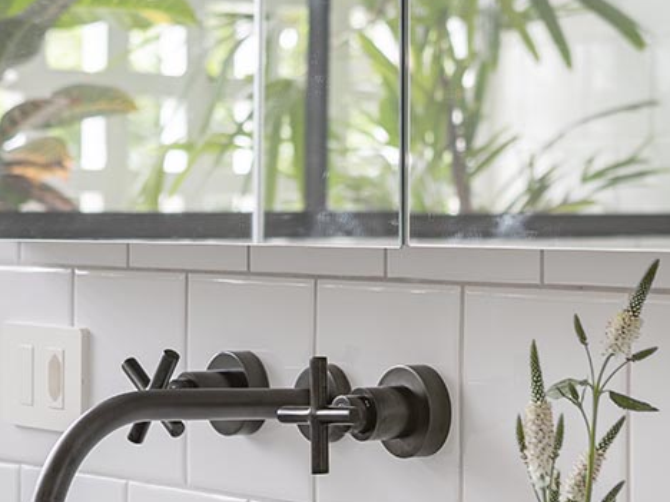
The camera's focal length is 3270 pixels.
### Looking at the black faucet spout @ (129, 414), how wide is it?
2 centimeters.

### What size is the wall-mounted faucet along its longest edge?
24 centimeters.

### How far away does the black faucet spout @ (129, 414) sit from the point where this was shot?
196 centimeters.

### Find the real distance, not the image one, between the black faucet spout @ (129, 414) and the wall-mounted faucet @ (246, 411).
8 centimeters.

